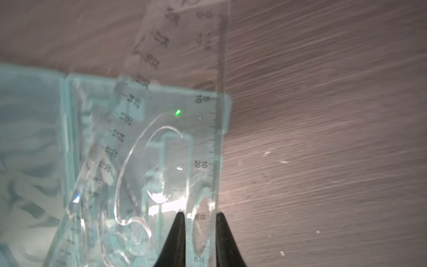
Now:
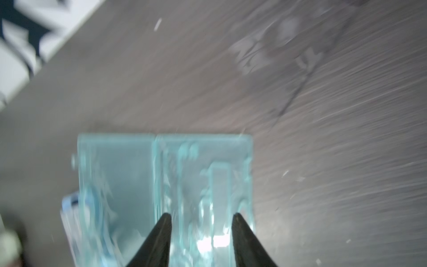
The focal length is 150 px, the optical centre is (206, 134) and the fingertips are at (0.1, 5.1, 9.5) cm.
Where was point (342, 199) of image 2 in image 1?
[323, 188]
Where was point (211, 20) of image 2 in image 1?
out of view
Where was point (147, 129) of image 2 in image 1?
[51, 64]
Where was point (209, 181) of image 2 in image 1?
[160, 158]
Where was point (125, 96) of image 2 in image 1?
out of view
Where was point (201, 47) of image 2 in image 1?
out of view
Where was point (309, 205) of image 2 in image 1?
[286, 193]
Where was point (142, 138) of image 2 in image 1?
[41, 73]
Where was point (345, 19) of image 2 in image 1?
out of view
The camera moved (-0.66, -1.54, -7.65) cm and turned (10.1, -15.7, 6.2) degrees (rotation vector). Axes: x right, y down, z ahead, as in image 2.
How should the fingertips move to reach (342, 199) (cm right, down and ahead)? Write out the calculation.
Same point in image 1: (323, 188)
Lens distortion: small
Corrected for the turn = (323, 188) rotated by (-10.1, 15.7, -6.2) degrees = (439, 225)
Parallax in x = 439 - 342 = 97 px
Pixels from centre = 439 - 206 = 233 px
Depth = (focal length × move right - pixels from centre × move ahead) / parallax = (150 × (-0.66) - 233 × (-7.65)) / 97 = (-99 - (-1782.45)) / 97 = 1683.45 / 97 = 17.4 cm
Right of the camera ≈ 15.9 cm
Down from the camera ≈ 7.0 cm
Offset = (right, down, depth) - fingertips = (15.9, 7.0, 17.4) - (0.1, 5.1, 9.5) = (15.8, 1.9, 7.9) cm
Is that point where the fingertips would close? no
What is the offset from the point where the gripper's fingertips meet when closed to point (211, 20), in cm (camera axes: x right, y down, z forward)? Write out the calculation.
Same point in image 1: out of view, so can't triangulate
Depth ≈ 21.7 cm
Right of the camera ≈ 0.8 cm
Down from the camera ≈ -15.4 cm
Offset = (right, down, depth) - fingertips = (0.8, -15.4, 21.7) - (0.1, 5.1, 9.5) = (0.7, -20.5, 12.2) cm
Is that point where the fingertips would close? no
